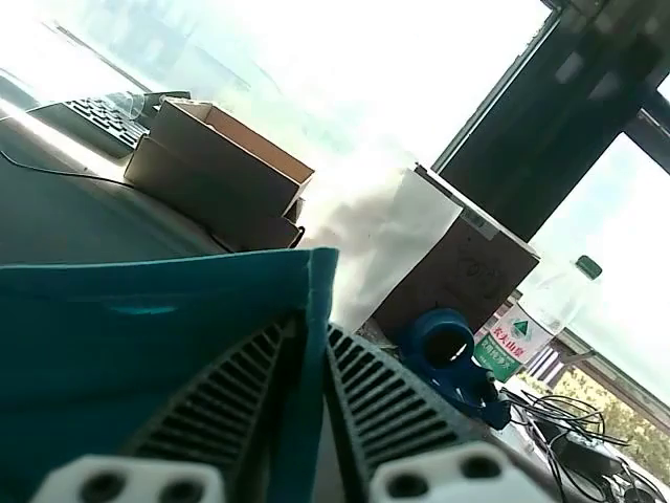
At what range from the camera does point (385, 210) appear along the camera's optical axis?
1.986 feet

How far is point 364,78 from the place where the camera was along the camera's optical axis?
0.932 meters

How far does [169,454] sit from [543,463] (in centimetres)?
68.0

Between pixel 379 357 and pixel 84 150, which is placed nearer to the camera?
pixel 379 357

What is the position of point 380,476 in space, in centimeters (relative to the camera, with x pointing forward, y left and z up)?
(7.5, -0.8, -3.6)

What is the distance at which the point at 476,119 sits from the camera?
0.894m

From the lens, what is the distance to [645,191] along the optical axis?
0.936m

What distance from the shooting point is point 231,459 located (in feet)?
0.272

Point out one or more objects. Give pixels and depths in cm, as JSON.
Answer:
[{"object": "boxes", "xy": [221, 157], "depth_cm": 55.6}]

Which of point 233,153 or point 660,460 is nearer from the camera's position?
point 233,153

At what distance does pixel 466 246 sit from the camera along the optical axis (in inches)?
25.48

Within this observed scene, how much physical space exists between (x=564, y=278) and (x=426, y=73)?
47.2 centimetres

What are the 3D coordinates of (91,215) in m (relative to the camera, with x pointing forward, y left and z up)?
(0.482, 0.241, 0.031)

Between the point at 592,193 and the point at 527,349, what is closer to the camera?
the point at 527,349

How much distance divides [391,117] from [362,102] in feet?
0.210

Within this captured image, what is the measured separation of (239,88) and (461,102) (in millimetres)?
439

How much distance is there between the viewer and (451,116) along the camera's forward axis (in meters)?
0.938

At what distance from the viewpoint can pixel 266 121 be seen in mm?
961
